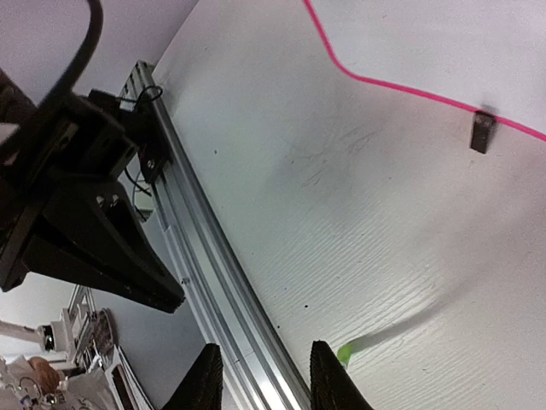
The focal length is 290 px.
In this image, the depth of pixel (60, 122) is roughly 10 centimetres.
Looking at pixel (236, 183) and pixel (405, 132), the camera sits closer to pixel (405, 132).
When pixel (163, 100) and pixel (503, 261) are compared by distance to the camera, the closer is pixel (503, 261).
